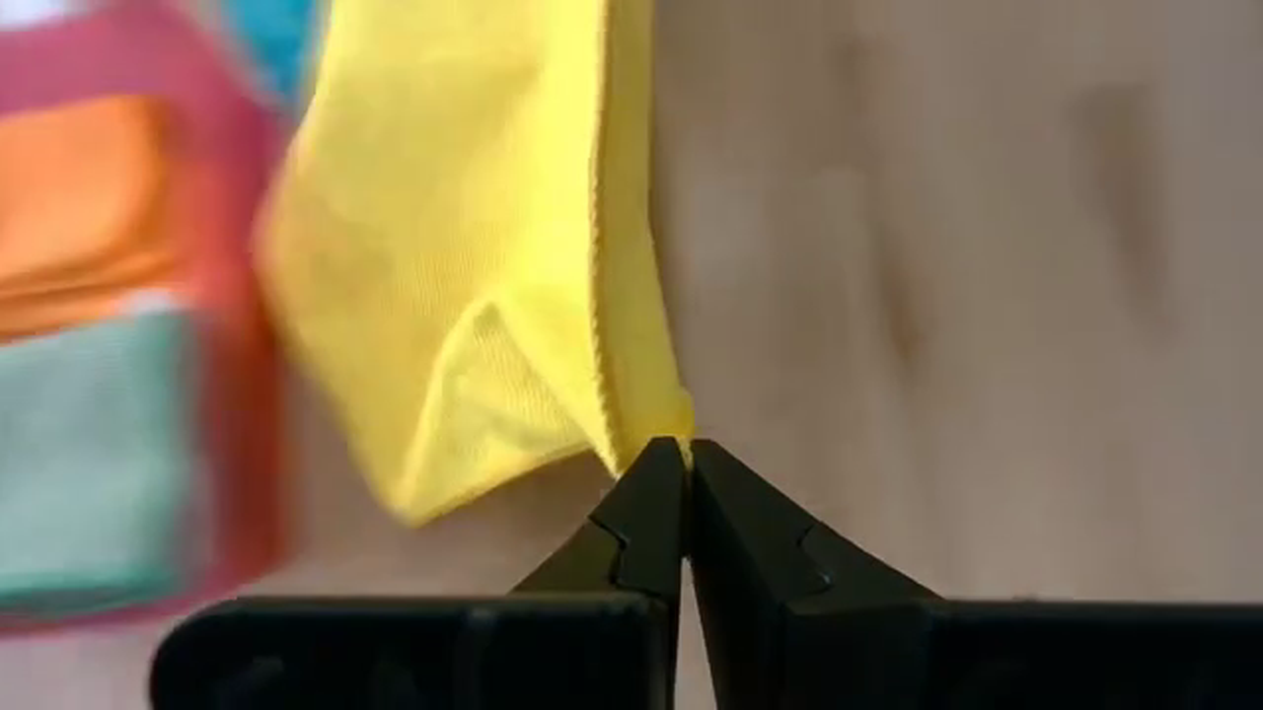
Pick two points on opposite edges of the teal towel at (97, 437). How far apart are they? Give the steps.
Actual span ≈ 12.4 cm
Endpoints: (97, 324), (97, 610)
Span in pixels = 610 - 324 = 286 px
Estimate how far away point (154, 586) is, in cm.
25.9
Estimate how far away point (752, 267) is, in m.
0.285
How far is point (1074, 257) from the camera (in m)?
0.267
